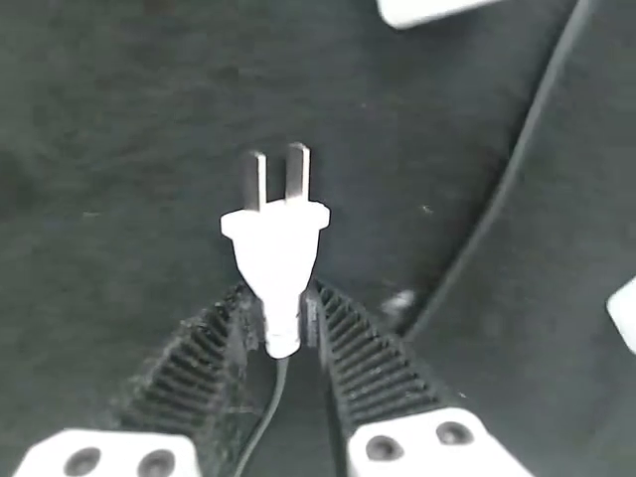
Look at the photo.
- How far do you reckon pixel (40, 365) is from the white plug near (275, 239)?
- ~6.7 cm
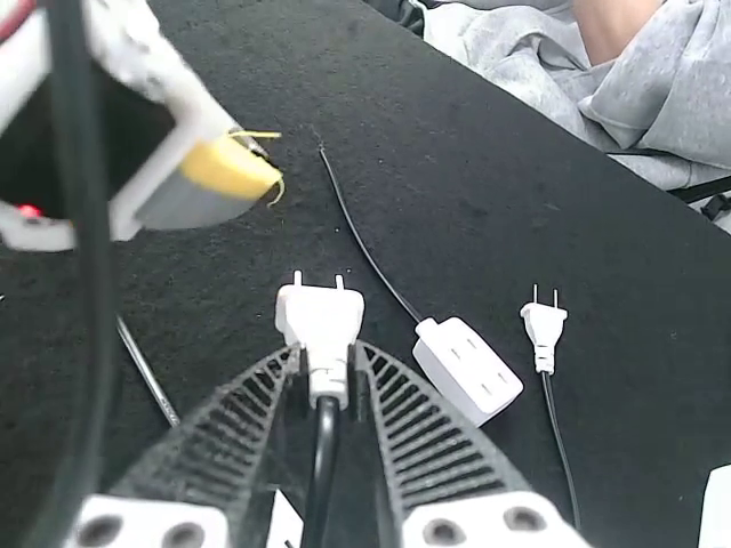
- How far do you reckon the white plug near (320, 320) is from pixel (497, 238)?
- ~21.6 cm
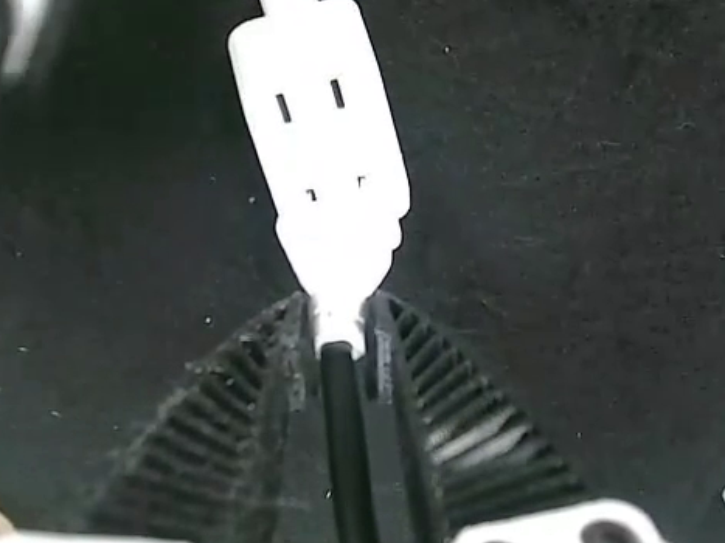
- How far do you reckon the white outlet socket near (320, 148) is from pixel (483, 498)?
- ~8.1 cm
